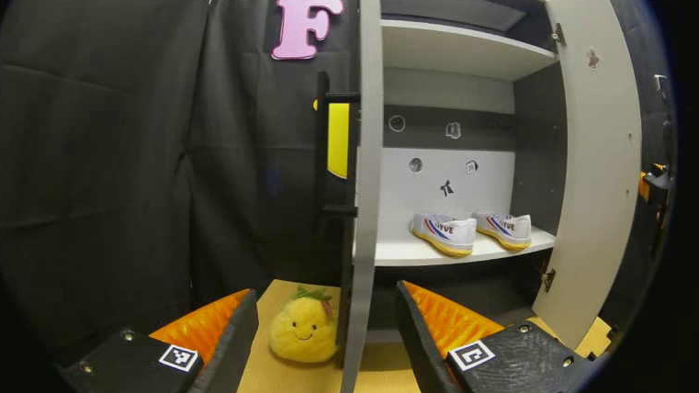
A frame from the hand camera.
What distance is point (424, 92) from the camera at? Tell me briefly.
Measured from the camera, point (424, 92) is 26.7 inches away.
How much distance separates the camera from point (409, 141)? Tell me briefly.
The distance between the lens and point (409, 141) is 28.1 inches.
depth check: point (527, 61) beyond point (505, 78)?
no
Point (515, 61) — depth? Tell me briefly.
Point (515, 61) has a depth from the camera of 20.5 inches.
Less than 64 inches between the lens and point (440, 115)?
yes
